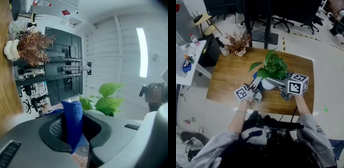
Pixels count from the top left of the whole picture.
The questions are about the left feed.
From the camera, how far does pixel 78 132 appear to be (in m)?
0.070

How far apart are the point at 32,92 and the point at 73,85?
115.37 inches

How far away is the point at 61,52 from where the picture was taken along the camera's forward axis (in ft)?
2.102

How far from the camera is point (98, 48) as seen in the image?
2.009 meters

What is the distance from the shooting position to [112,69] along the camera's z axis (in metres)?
1.844

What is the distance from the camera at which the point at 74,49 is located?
28.06 inches

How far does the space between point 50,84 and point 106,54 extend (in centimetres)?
211.8

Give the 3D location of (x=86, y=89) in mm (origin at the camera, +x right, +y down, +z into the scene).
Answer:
(167, 297, 2902)

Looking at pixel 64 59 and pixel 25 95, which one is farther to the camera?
pixel 25 95

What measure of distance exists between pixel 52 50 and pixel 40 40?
1.637ft

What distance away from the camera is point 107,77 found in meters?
2.012

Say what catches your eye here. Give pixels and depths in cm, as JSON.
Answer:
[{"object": "cloth", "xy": [73, 117], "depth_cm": 7.1}]

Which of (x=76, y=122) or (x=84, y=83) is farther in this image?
(x=84, y=83)

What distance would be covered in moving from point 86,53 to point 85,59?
0.298 metres

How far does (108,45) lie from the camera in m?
1.705

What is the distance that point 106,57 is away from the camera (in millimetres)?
1877

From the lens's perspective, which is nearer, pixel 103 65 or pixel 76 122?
pixel 76 122

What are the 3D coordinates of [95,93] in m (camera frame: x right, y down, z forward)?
(0.573, 0.462, 2.551)
